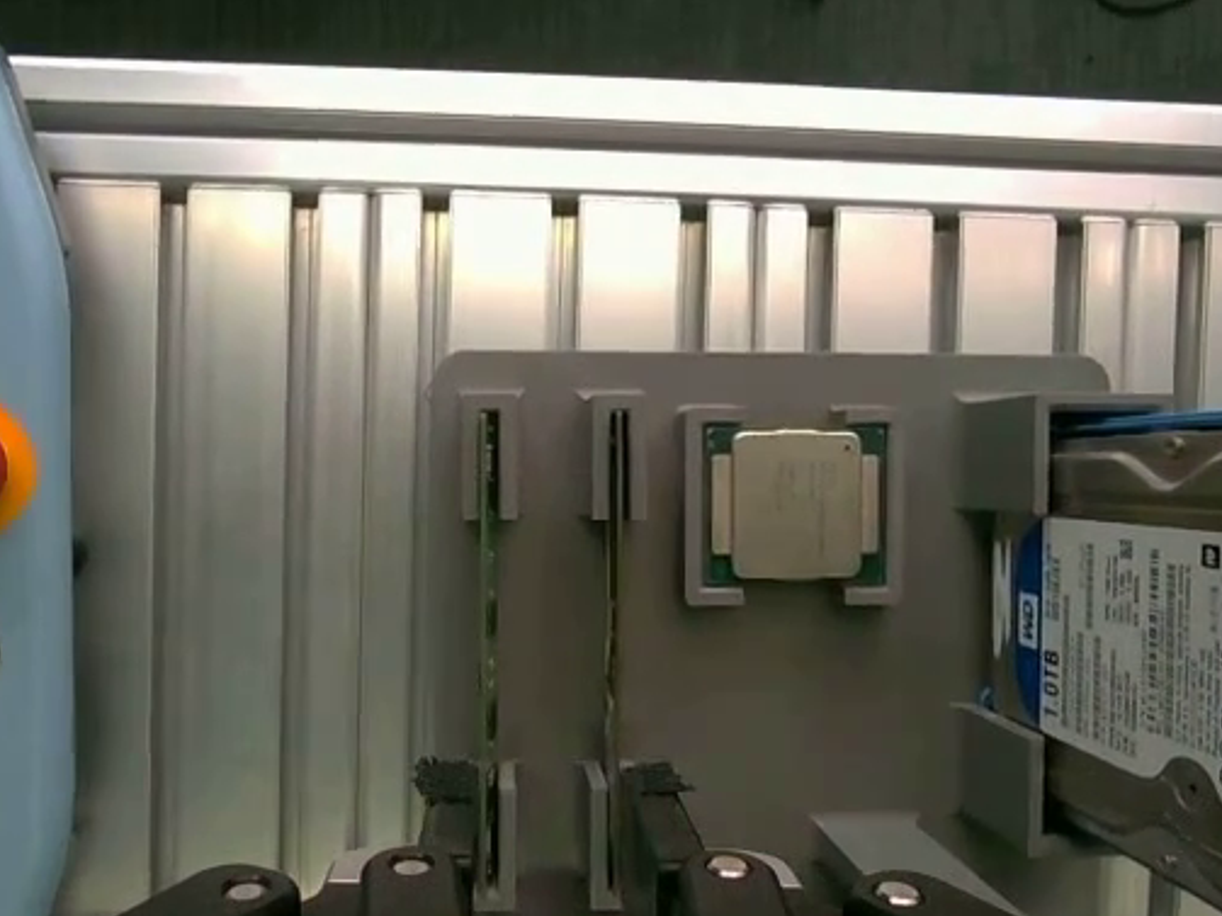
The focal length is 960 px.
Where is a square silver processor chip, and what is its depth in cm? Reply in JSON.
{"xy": [795, 518], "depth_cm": 27.6}
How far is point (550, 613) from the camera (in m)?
0.288
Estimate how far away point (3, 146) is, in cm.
25.0
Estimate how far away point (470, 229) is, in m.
0.292
